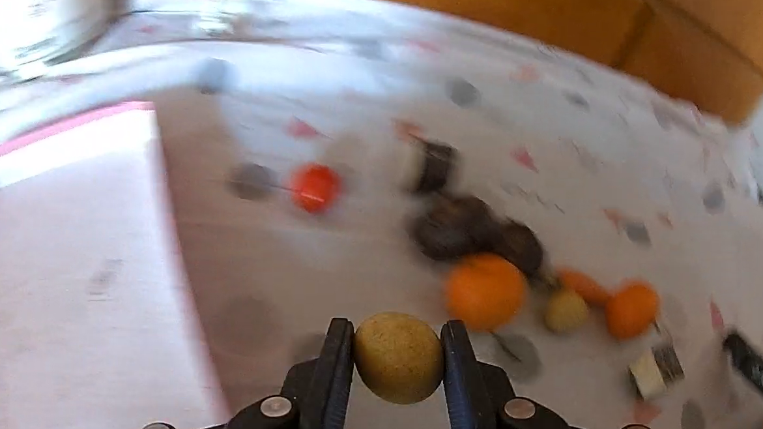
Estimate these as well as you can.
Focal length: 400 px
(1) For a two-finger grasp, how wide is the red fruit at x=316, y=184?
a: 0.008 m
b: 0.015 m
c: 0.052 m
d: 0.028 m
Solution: d
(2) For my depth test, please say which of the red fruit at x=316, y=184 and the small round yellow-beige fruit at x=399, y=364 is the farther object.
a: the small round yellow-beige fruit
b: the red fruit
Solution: b
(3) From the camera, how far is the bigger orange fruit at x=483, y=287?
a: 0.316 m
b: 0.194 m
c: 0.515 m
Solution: b
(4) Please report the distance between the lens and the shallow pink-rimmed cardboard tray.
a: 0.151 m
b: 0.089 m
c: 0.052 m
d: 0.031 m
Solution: a
